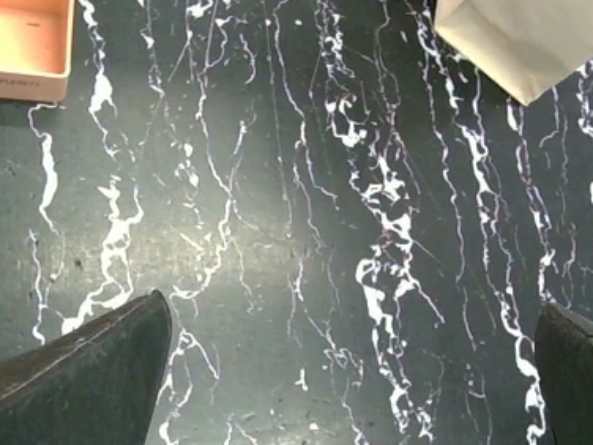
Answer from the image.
<question>At what distance from the camera does the surface at (150, 190) appear?
A) 78 cm B) 43 cm</question>
<answer>B</answer>
<question>distance from camera to the surface at (377, 253)?
A) 49 cm B) 18 cm C) 29 cm</question>
<answer>A</answer>
<question>Compute the depth of the surface at (295, 295) in camera coordinates.
A) 46 cm B) 30 cm</question>
<answer>A</answer>
